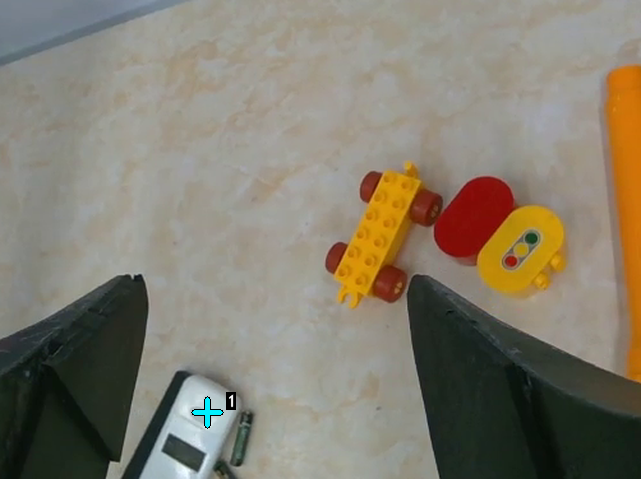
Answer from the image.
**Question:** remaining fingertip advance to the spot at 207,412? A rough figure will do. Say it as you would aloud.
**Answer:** Nine centimetres.

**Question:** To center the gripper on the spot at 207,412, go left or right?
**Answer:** Left.

